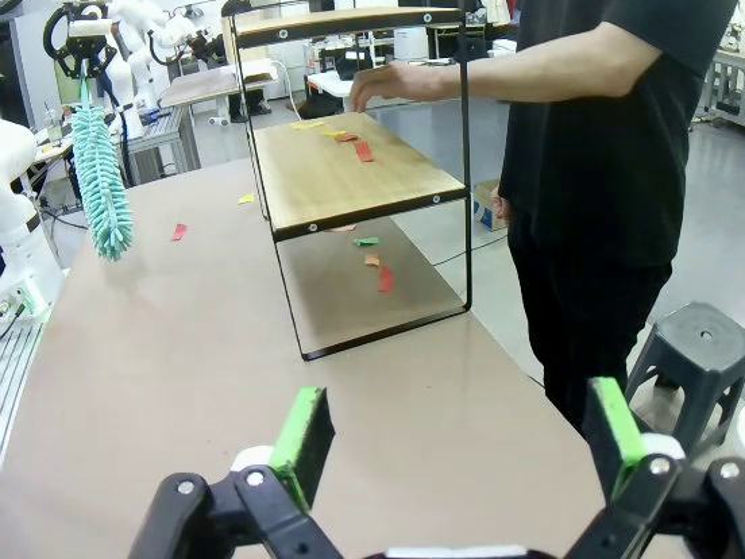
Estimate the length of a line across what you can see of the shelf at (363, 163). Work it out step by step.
Real size ~ 20.0 cm
Opposite edges: (263, 187), (419, 151)
Size in the image = sqrt((419 - 263)**2 + (187 - 151)**2) = 160 px
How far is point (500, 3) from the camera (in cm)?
517.6
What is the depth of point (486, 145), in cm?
359.5
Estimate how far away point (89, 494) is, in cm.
34.6
